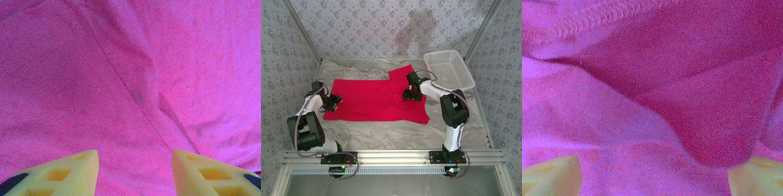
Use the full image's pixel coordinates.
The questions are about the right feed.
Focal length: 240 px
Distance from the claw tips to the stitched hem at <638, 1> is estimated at 0.068 meters.
